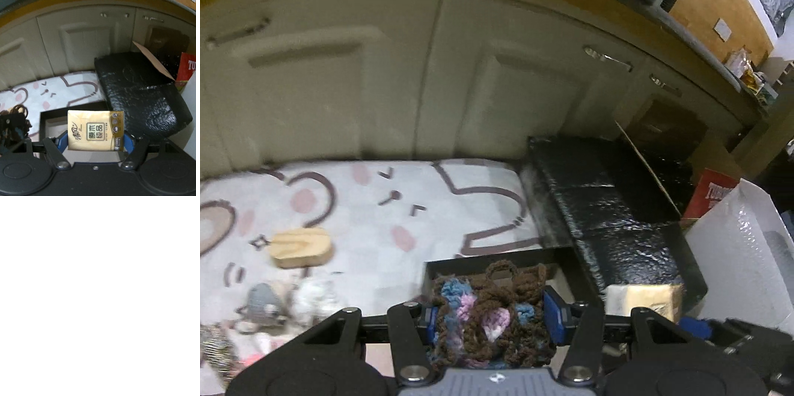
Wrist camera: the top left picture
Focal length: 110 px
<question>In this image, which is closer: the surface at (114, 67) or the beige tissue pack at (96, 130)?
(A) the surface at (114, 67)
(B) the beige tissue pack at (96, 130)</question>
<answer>(B)</answer>
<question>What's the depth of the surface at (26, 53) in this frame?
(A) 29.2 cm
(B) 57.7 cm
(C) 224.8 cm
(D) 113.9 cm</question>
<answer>(A)</answer>
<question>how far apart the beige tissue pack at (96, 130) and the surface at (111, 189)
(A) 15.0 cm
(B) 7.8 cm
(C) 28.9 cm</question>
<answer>(B)</answer>
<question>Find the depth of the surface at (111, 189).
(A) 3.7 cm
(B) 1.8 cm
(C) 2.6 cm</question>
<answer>(A)</answer>
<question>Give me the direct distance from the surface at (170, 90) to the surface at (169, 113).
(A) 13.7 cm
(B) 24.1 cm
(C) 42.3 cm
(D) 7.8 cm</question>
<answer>(D)</answer>
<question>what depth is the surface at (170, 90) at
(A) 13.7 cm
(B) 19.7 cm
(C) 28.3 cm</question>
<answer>(C)</answer>
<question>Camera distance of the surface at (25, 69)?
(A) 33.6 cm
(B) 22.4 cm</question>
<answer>(A)</answer>
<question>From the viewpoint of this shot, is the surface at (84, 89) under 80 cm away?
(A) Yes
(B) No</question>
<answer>(A)</answer>
